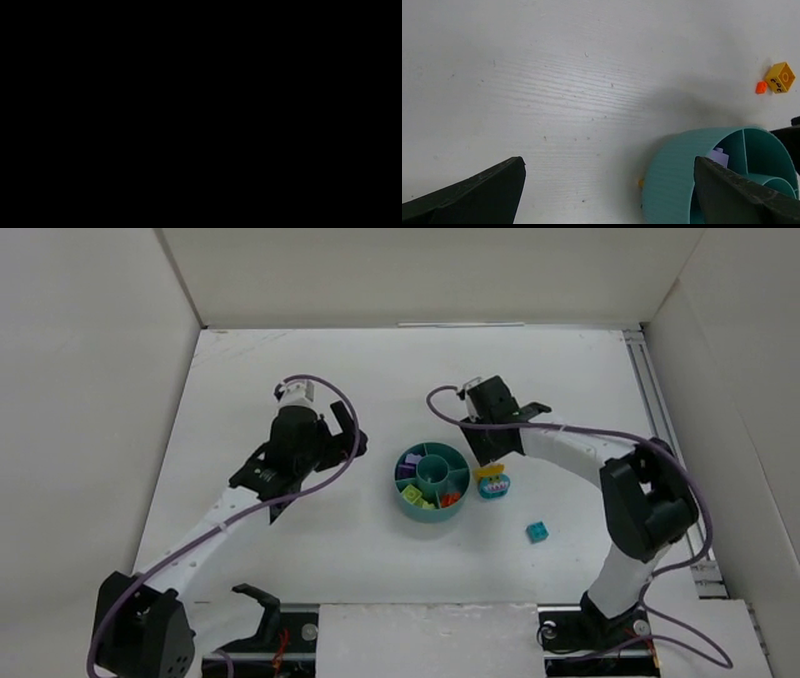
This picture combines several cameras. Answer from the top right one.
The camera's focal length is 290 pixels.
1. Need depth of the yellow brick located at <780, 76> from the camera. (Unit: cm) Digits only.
40.2
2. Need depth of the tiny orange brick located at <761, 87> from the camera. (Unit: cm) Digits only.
40.0
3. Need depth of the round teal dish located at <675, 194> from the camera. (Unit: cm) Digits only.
24.4
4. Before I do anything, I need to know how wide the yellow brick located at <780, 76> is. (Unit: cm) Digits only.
4.2
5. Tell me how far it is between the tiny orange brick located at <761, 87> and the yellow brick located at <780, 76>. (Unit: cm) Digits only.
3.2
